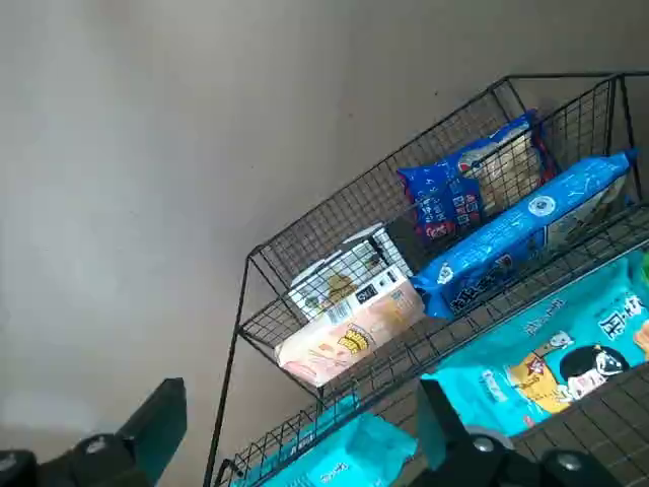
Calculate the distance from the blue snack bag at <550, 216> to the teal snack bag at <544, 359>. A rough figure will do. 21 centimetres
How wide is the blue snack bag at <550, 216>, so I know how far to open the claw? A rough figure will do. 5 centimetres
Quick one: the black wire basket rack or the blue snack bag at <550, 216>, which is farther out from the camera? The black wire basket rack
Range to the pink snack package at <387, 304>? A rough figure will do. 38 centimetres
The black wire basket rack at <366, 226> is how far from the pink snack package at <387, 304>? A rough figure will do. 20 centimetres
